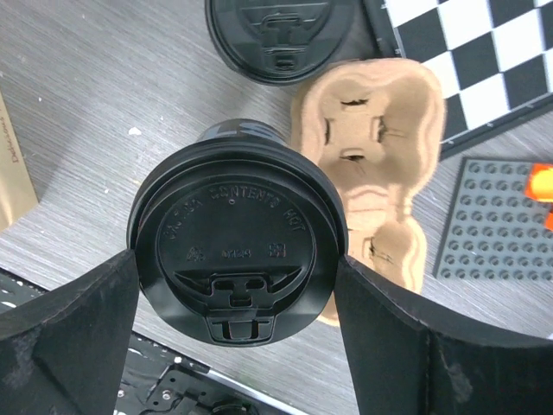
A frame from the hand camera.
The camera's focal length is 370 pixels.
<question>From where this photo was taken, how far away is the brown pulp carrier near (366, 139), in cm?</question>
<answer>32.0 centimetres.</answer>
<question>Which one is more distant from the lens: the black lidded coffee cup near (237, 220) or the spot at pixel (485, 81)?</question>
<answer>The spot at pixel (485, 81).</answer>
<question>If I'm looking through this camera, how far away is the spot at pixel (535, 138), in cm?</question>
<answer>37.4 centimetres.</answer>
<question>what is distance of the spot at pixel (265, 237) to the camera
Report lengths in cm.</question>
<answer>13.7 centimetres.</answer>
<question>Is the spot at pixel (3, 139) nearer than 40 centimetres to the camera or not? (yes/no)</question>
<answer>Yes.</answer>
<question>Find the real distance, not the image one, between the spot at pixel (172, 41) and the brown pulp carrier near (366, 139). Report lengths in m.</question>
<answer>0.181 metres.</answer>
